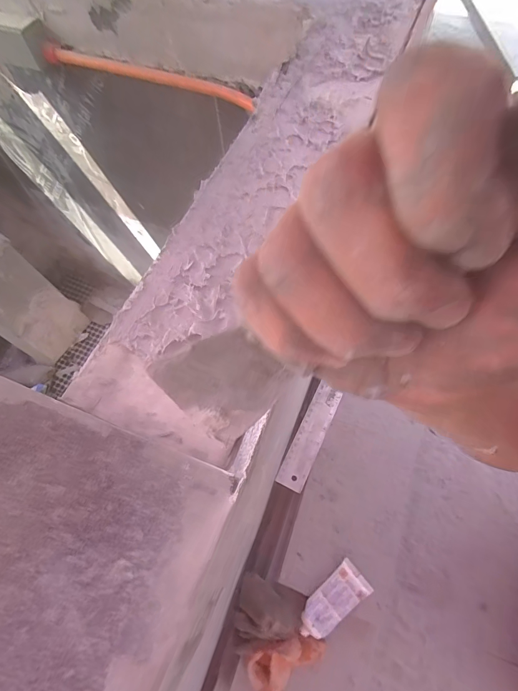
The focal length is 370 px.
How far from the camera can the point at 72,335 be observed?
155.9 centimetres

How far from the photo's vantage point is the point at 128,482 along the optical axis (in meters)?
0.21

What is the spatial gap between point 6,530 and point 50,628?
2.27 inches

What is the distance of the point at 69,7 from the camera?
676 millimetres

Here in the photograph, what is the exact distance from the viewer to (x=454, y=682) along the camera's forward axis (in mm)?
483

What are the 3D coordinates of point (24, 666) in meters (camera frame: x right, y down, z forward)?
(-0.113, 0.155, 0.176)

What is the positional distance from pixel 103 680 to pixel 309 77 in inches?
22.92

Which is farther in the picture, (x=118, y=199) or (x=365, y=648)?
(x=118, y=199)

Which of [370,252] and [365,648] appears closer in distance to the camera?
[370,252]

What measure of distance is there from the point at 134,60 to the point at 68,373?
3.922 ft

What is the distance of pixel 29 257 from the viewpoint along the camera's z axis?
162.1 centimetres

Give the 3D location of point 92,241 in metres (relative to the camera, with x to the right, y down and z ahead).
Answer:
(-0.661, -0.412, 1.448)

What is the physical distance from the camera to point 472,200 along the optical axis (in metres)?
0.07

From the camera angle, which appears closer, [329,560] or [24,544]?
[24,544]

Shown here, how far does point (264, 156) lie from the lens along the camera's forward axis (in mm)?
384

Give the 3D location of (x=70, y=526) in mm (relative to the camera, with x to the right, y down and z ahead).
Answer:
(-106, 102, 205)

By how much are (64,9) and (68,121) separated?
29.3cm

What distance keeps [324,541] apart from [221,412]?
1.331ft

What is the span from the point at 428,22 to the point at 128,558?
76.2cm

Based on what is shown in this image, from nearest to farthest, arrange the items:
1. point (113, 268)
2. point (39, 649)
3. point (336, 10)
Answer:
point (39, 649) → point (336, 10) → point (113, 268)

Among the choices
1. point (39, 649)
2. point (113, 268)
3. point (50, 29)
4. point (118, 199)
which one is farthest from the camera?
point (113, 268)

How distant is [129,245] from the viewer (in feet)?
4.42

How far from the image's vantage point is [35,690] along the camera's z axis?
0.17 meters
